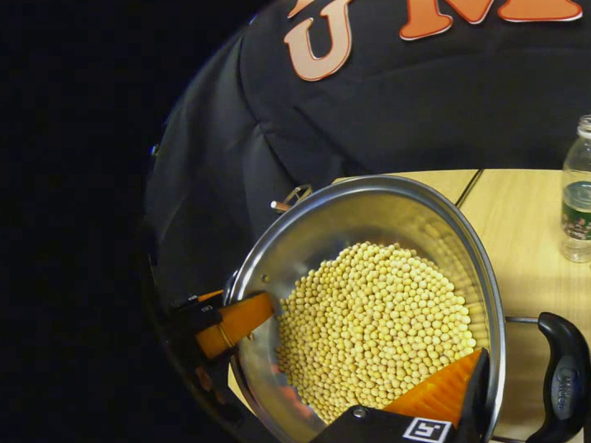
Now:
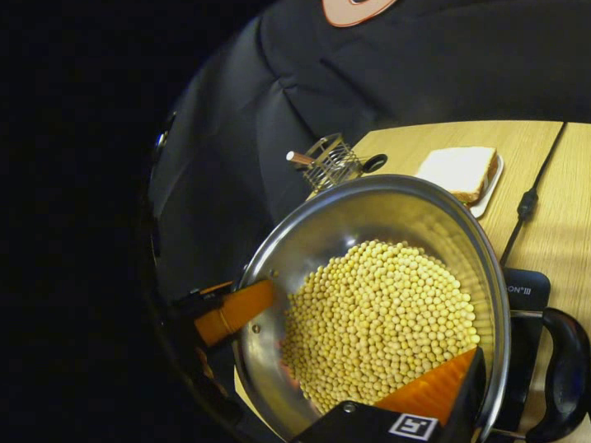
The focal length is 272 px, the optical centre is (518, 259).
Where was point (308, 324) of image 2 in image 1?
[302, 329]
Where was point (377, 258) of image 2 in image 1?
[368, 260]
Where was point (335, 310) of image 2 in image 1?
[329, 314]
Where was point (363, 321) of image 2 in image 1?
[357, 326]
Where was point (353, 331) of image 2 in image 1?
[347, 336]
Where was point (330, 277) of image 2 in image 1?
[321, 281]
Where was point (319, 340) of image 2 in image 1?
[314, 346]
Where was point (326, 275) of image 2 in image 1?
[318, 279]
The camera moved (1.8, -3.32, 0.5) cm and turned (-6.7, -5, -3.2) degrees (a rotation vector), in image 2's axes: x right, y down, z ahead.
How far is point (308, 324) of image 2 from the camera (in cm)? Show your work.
Same point in image 1: (302, 329)
Lens distortion: too large to triangulate
Depth ≈ 19.9 cm
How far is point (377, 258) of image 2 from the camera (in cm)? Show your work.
Same point in image 1: (368, 260)
Lens distortion: too large to triangulate
Depth ≈ 23.1 cm
